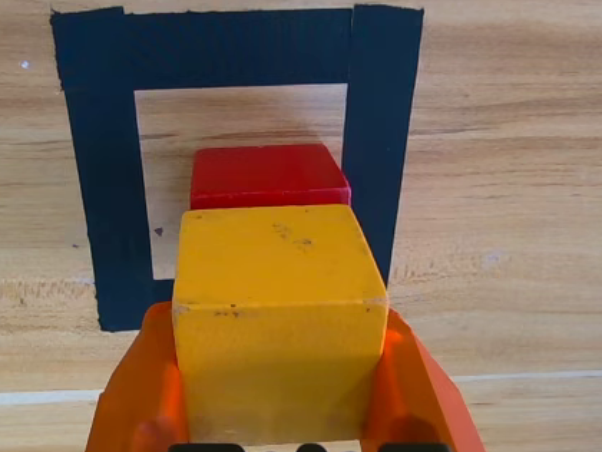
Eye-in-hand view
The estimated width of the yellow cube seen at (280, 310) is 4.2cm.
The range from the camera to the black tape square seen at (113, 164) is 17.2cm.
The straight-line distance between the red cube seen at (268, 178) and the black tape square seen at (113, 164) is 5.4cm.
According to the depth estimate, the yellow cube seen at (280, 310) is 11.0cm from the camera.
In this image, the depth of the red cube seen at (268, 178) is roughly 14.7cm.
